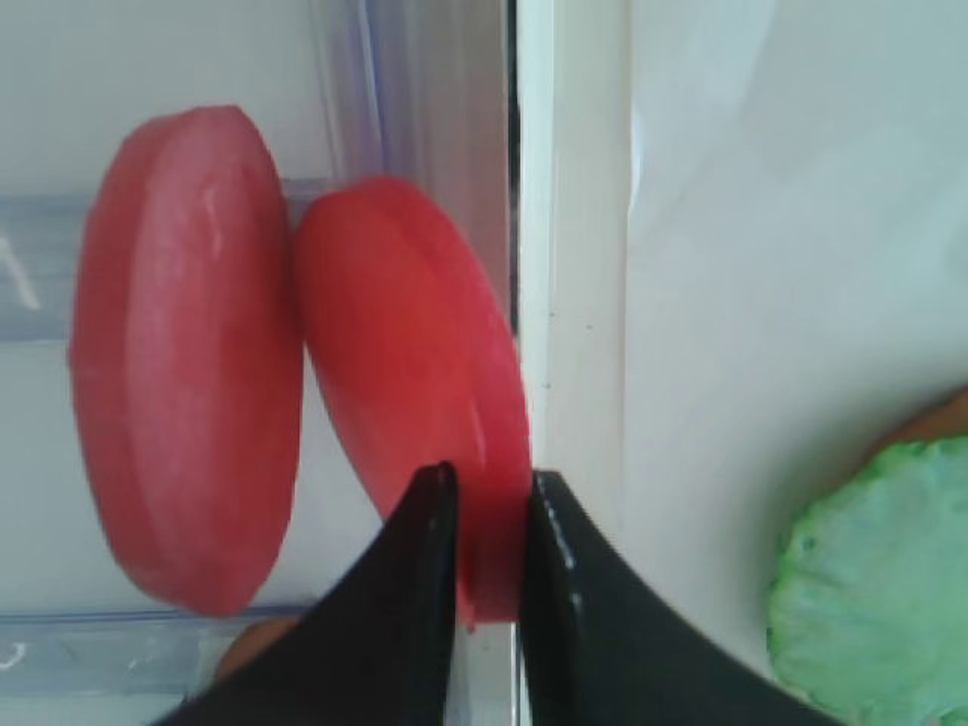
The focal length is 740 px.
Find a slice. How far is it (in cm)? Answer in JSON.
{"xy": [186, 339], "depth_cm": 9.7}
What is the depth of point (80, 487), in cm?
19.6
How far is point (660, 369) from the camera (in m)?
0.182
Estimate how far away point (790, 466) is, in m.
0.197
